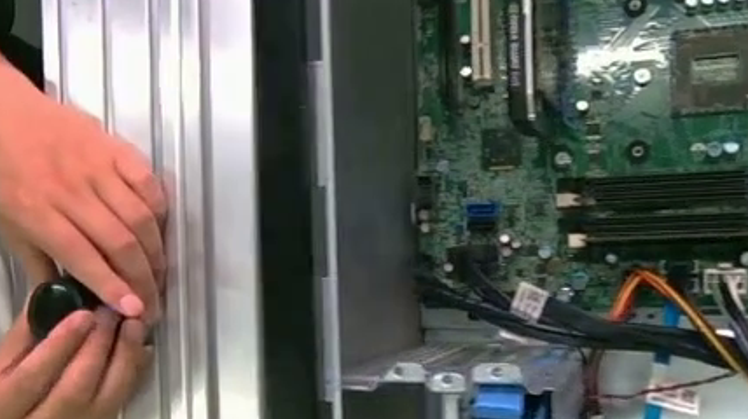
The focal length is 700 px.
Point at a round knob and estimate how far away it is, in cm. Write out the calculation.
Pixel: (63, 295)
Edges: (29, 318), (85, 286)
Size in pixels = √((85 - 29)² + (318 - 286)²) = 64 px
Physical size ≈ 4.1 cm
Depth = focal length · physical size / size in pixels = 700 · 4.1 / 64 = 44.8 cm
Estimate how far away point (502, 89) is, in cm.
37.6
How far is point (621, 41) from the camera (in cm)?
35.7
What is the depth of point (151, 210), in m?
0.45
